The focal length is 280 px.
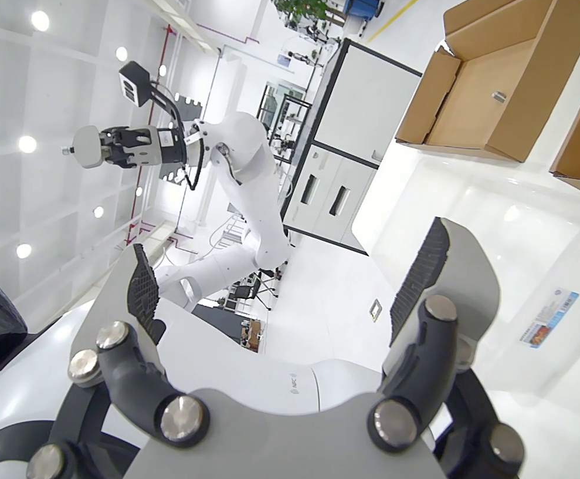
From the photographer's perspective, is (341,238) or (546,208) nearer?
(546,208)

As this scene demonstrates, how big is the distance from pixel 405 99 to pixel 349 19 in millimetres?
4315

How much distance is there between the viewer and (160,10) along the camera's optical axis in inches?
170.38

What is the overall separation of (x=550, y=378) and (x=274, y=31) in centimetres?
613.3

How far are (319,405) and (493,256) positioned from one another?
0.32m

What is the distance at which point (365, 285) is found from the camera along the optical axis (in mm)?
2278

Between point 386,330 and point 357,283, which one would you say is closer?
point 386,330

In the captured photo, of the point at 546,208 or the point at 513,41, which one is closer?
the point at 546,208

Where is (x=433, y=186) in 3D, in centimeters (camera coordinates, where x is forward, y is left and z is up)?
(52.8, -27.3, 9.9)

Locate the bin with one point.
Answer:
(546, 259)

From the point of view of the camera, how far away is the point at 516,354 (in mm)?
248

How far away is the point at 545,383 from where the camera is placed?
268 millimetres

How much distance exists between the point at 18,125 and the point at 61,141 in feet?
2.18

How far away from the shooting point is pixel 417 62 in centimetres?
239.7

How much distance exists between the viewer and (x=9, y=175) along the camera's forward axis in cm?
316.5

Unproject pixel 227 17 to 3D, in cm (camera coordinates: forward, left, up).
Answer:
(492.4, 117.8, 407.5)

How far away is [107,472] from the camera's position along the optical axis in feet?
0.20

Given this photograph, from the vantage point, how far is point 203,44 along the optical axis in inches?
196.56
